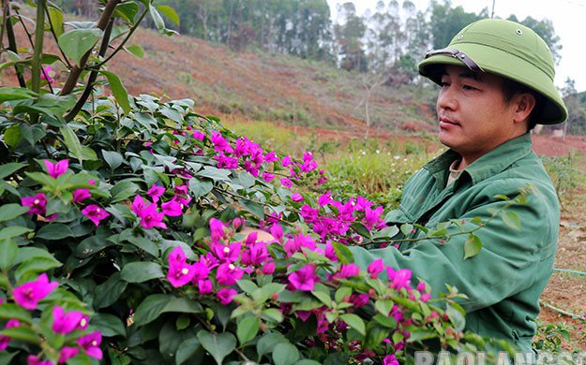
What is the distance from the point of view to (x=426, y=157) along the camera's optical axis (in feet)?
22.5

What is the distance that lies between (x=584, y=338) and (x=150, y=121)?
7.74 feet

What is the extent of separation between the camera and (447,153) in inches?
59.4

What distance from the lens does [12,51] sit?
3.65 feet

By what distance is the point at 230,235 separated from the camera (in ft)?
2.64

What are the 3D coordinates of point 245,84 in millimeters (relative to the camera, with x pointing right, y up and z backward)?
(-2448, 5016, -25531)

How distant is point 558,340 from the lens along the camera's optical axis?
1815 mm

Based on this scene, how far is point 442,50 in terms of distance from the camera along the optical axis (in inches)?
51.1

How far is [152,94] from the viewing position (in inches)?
60.6

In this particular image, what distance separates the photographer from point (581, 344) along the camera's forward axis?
2.63 m

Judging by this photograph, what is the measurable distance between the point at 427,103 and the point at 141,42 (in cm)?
1813

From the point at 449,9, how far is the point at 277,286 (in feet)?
154

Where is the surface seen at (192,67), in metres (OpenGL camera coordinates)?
(-4.91, 5.62, -24.41)

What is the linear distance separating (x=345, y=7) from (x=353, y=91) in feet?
55.8

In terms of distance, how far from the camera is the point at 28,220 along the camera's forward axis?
29.8 inches

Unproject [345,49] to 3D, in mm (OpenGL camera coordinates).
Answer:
(4504, 11462, -42781)

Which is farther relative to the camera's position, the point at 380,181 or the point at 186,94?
the point at 186,94

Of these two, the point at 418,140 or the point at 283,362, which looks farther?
the point at 418,140

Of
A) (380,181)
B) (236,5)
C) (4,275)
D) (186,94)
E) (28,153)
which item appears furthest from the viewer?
(236,5)

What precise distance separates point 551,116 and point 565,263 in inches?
123

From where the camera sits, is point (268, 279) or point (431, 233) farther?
point (431, 233)

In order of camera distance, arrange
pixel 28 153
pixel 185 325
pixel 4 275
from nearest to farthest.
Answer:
pixel 4 275
pixel 185 325
pixel 28 153

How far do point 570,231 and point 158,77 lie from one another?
17.5 meters
